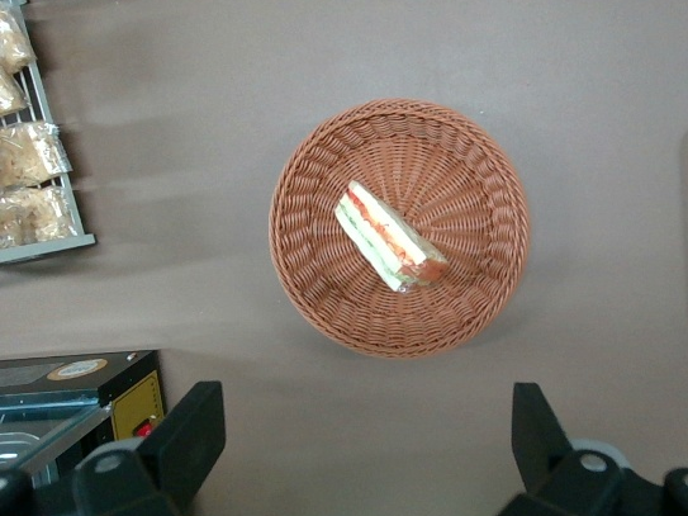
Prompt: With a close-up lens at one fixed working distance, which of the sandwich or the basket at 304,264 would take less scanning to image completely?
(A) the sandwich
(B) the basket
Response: (A) the sandwich

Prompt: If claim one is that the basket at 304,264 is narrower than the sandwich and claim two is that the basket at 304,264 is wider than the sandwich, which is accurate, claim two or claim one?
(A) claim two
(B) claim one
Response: (A) claim two

